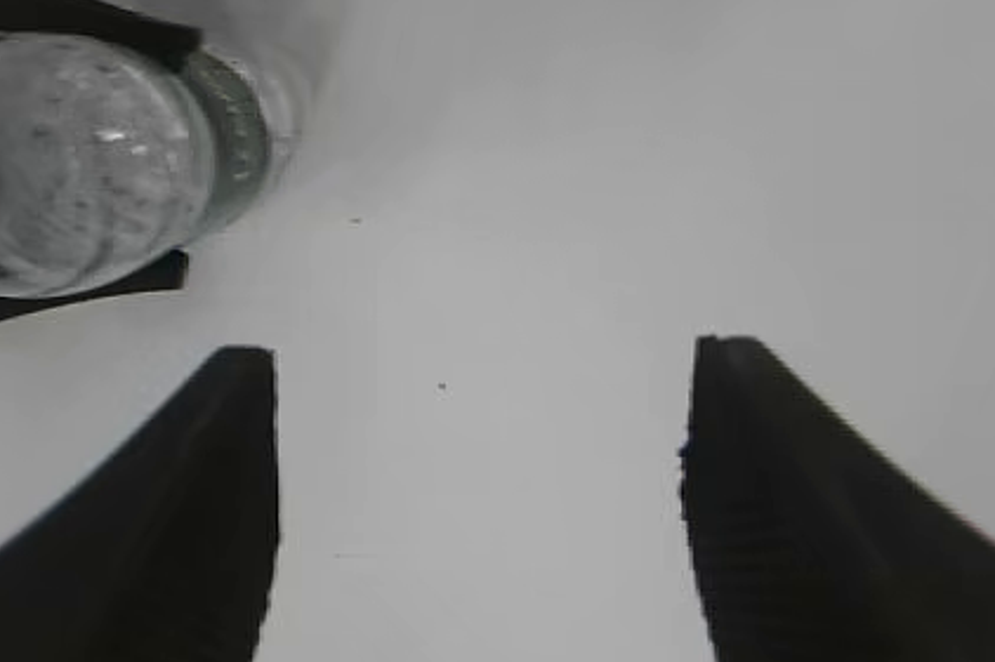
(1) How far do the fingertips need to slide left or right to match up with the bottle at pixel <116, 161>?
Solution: Left 7.9 cm.
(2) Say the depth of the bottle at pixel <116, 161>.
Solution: Approximately 25.5 cm.
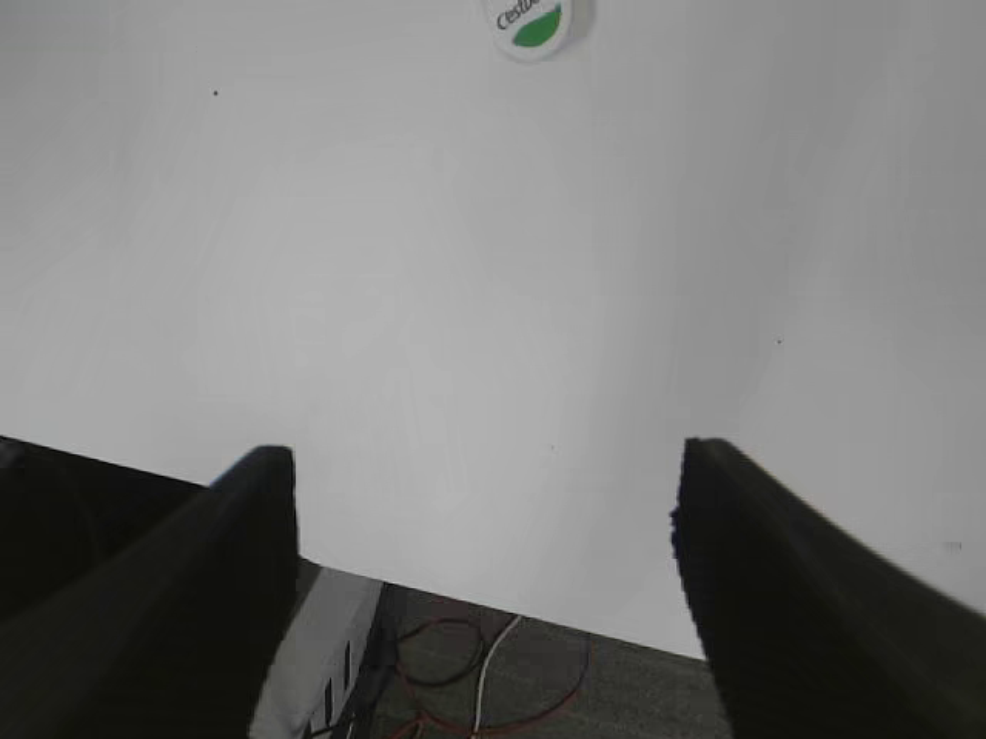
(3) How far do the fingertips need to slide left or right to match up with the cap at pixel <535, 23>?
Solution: Right 2.0 cm.
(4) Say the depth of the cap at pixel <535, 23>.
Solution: Approximately 26.8 cm.
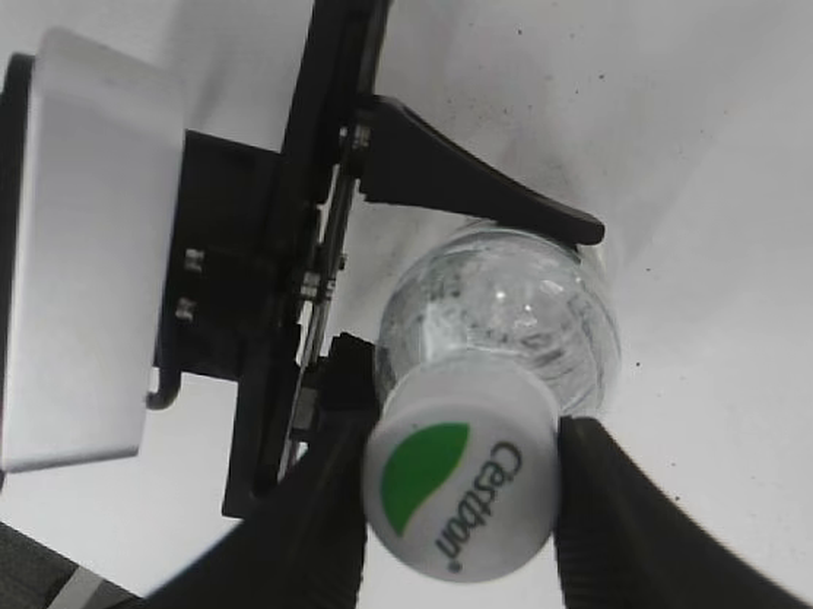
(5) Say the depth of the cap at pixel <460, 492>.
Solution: Approximately 10.4 cm.
